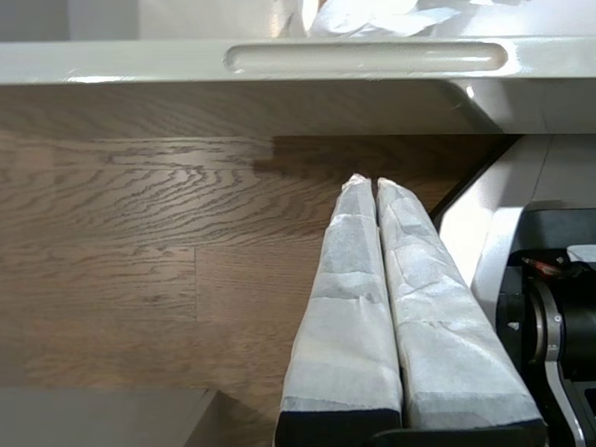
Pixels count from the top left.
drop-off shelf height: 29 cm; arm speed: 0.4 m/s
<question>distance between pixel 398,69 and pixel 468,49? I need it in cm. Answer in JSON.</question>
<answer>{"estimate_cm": 3.2}</answer>
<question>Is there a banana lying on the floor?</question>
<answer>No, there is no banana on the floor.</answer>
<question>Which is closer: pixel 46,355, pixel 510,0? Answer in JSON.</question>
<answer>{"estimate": "pixel 510,0"}</answer>
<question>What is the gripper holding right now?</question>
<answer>The gripper isn't holding anything.</answer>
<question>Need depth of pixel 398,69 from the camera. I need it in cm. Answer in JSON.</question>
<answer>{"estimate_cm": 20.8}</answer>
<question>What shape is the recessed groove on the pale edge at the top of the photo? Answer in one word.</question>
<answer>Oblong</answer>
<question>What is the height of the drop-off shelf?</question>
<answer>The drop-off shelf height is 29 cm.</answer>
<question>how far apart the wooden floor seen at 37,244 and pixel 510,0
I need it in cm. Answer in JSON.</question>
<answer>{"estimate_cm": 79.4}</answer>
